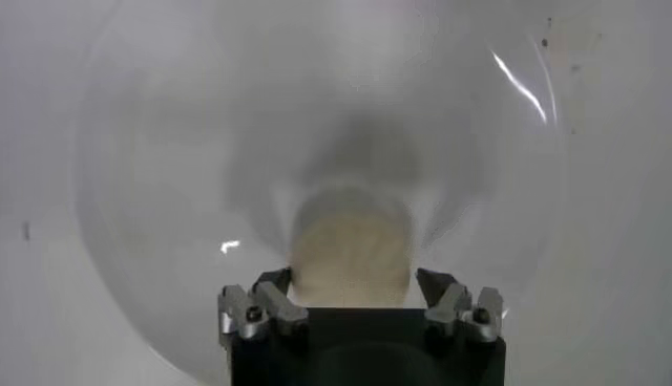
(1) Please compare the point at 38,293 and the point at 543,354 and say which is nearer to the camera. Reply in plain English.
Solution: Of the point at 38,293 and the point at 543,354, the shallower in depth is the point at 38,293.
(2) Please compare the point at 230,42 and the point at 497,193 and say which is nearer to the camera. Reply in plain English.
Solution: Of the point at 230,42 and the point at 497,193, the shallower in depth is the point at 230,42.
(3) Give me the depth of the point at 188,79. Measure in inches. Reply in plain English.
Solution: The z-distance from the camera to the point at 188,79 is 8.8 inches.
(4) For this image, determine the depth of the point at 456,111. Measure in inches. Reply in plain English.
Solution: The estimated depth of the point at 456,111 from the camera is 9.8 inches.
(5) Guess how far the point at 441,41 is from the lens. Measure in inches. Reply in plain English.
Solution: The camera sees the point at 441,41 at a depth of 9.4 inches.
